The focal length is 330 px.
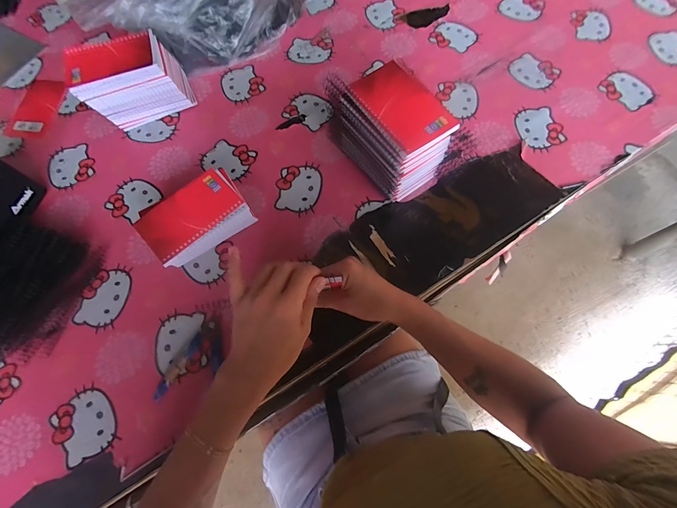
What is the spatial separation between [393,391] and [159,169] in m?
0.543

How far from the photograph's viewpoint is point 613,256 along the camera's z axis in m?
1.428

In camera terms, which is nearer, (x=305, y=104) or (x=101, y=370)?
(x=101, y=370)

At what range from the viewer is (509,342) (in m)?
1.305

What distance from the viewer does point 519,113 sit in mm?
560

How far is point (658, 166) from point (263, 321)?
78.88 inches

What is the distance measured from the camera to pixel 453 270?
46.6cm

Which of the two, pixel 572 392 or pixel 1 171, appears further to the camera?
pixel 572 392

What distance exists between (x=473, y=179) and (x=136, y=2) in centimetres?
59.7

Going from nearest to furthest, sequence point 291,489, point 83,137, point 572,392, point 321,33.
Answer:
point 291,489 < point 83,137 < point 321,33 < point 572,392

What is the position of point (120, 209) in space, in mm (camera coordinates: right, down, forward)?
(-344, -70, 520)

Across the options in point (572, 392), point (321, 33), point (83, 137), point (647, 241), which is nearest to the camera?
point (83, 137)

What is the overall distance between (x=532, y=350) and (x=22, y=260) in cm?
151.4

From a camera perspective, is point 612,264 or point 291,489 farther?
point 612,264

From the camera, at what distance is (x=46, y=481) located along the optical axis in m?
0.389

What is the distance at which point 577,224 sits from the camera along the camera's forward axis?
1.449 metres

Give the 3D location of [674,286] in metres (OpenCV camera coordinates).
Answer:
(1.409, 0.138, 1.383)

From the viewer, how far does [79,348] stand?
1.454 feet

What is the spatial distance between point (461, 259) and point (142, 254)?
47.0cm

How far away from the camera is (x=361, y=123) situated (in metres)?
0.431

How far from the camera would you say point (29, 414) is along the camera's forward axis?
1.372 feet

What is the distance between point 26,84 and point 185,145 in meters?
0.374

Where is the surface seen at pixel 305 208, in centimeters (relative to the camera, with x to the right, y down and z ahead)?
(-5.1, -7.1, 50.8)
